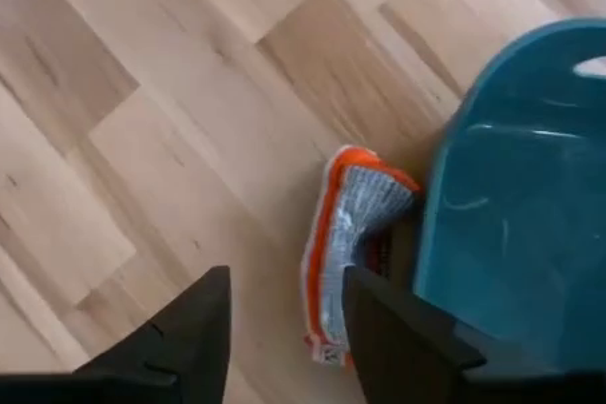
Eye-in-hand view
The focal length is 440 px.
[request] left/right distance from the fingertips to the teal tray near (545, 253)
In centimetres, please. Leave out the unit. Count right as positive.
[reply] 9.7
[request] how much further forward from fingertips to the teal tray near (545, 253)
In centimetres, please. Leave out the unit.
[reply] 4.9
